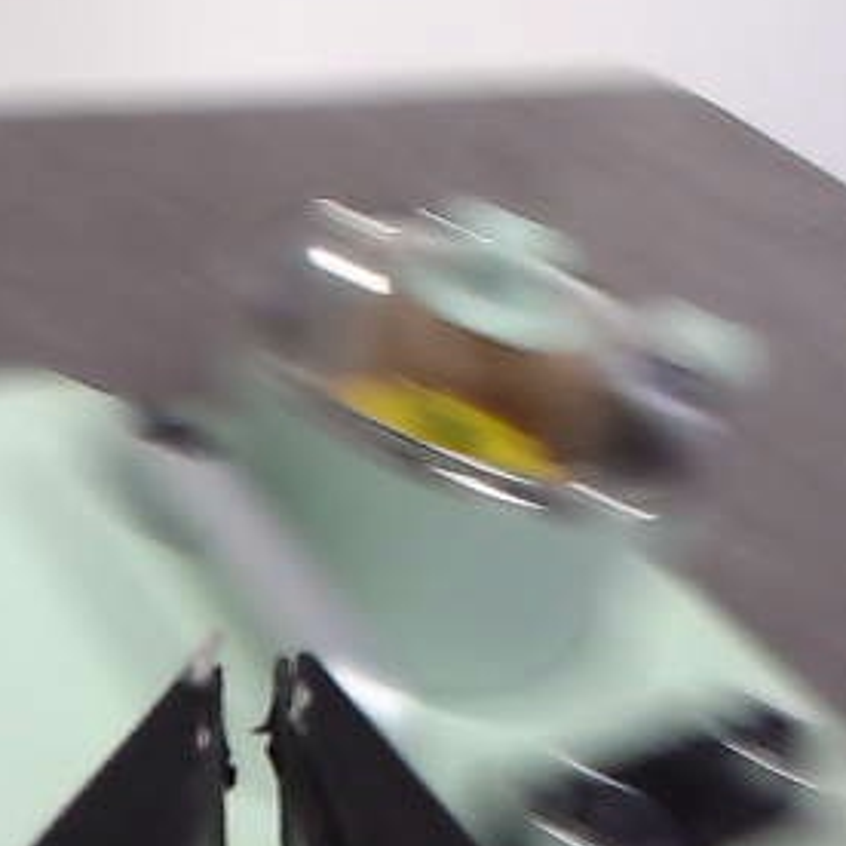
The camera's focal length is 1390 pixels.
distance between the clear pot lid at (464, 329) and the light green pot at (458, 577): 7.7 centimeters.
